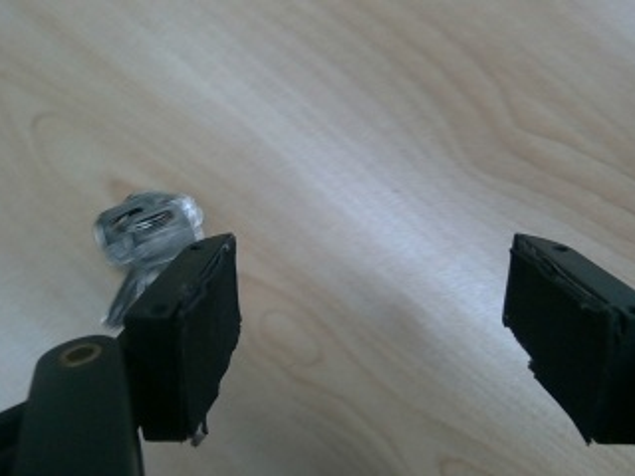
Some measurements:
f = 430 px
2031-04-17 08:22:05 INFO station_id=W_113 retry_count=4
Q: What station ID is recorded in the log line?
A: The station ID is W_113.
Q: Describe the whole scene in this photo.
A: A camera looks down at a pale surface with a wavy wood grain, with black gripper jaws on both sides. A small, shiny, see-through object lies on the left, partly hidden behind the left jaw. The rest of the surface in view looks empty.
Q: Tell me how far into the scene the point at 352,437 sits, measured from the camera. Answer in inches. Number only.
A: 5.8
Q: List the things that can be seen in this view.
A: In view are two black gripper jaws, a small shiny clear object and a light wood-grain surface.
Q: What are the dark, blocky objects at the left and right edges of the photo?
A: They are the black jaws of a gripper.
